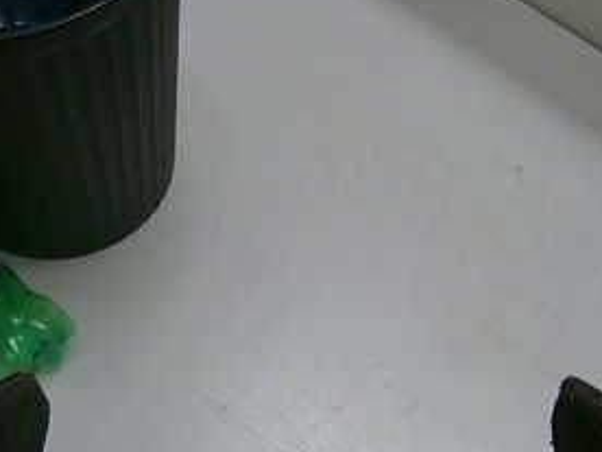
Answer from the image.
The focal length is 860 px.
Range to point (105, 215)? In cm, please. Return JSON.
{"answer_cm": 63.1}
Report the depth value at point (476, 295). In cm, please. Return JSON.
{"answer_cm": 67.7}
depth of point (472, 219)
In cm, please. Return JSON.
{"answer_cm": 71.3}
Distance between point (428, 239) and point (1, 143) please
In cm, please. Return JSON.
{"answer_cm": 34.3}
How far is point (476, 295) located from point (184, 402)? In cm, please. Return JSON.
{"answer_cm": 24.4}
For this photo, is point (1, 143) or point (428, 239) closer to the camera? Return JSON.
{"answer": "point (1, 143)"}
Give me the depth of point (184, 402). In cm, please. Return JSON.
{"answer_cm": 61.8}
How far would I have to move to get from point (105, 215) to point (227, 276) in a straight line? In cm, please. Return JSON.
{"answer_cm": 10.5}
